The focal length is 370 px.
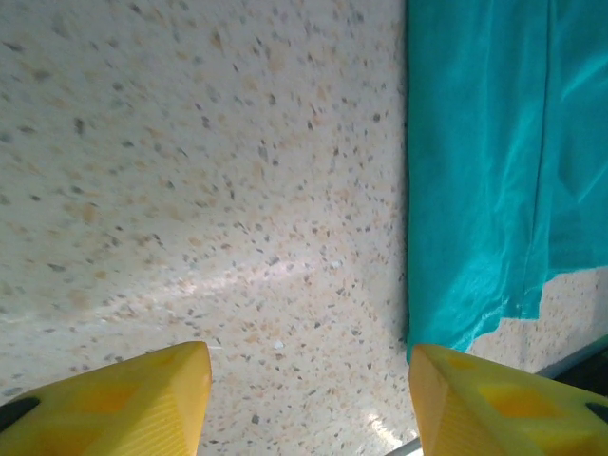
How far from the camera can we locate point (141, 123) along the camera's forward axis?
10.8 cm

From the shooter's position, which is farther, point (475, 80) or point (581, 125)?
point (581, 125)

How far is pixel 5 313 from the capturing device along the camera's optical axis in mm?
104

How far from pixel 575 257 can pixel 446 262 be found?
0.428ft

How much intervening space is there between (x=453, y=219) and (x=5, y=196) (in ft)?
0.559

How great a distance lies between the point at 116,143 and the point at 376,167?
0.098m

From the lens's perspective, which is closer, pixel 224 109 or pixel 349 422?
pixel 224 109

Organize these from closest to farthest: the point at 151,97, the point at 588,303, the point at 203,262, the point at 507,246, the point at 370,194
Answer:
the point at 151,97 < the point at 203,262 < the point at 370,194 < the point at 507,246 < the point at 588,303

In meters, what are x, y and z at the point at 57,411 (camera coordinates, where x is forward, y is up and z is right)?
(0.061, -0.031, -0.041)

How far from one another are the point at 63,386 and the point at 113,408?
0.035ft

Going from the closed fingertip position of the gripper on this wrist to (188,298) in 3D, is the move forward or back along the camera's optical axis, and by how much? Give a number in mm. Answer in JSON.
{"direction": "forward", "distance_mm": 37}

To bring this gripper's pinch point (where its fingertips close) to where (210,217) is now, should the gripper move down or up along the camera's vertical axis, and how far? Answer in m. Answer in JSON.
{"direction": "up", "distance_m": 0.038}

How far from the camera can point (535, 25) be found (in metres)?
0.174

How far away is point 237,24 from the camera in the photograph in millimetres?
114

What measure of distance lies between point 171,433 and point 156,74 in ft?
0.306

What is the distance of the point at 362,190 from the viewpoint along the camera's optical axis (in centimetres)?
15.5

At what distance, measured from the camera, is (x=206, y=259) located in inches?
5.10

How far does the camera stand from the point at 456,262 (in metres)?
0.184

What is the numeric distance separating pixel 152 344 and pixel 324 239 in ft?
0.245

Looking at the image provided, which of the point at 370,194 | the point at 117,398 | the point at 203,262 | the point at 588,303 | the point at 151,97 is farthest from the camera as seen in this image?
the point at 588,303

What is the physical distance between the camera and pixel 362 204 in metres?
0.157

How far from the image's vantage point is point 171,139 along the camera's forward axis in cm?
11.4

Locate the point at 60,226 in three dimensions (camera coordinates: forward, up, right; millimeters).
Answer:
(105, 0, -70)

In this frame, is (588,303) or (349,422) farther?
(588,303)

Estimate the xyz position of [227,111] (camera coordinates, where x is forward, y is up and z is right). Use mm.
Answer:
(120, 38, -25)

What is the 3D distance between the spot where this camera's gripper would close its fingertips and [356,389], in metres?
0.107

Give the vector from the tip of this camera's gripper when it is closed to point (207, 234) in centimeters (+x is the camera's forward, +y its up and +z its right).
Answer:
(3.4, 3.2, -3.4)
